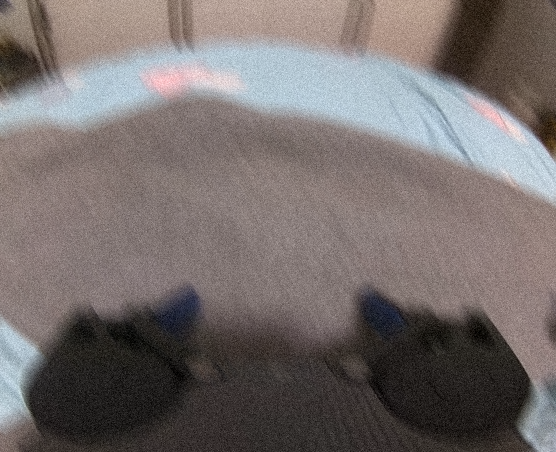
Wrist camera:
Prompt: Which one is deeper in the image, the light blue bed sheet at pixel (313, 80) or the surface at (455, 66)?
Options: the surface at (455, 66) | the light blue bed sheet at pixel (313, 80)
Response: the surface at (455, 66)

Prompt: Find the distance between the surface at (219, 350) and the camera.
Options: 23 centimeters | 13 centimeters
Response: 13 centimeters

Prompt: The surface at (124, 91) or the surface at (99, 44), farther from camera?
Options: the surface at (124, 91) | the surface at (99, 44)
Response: the surface at (99, 44)

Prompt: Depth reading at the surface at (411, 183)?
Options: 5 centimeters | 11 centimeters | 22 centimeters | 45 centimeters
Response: 22 centimeters

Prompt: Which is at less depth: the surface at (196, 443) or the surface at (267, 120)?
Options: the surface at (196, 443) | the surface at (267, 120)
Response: the surface at (196, 443)

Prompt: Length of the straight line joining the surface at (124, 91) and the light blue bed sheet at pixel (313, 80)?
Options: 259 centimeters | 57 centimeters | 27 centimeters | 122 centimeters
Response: 27 centimeters

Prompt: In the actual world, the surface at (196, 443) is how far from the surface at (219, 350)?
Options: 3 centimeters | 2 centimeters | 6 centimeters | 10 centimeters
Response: 10 centimeters

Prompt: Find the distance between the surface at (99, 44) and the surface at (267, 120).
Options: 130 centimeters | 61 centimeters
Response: 130 centimeters

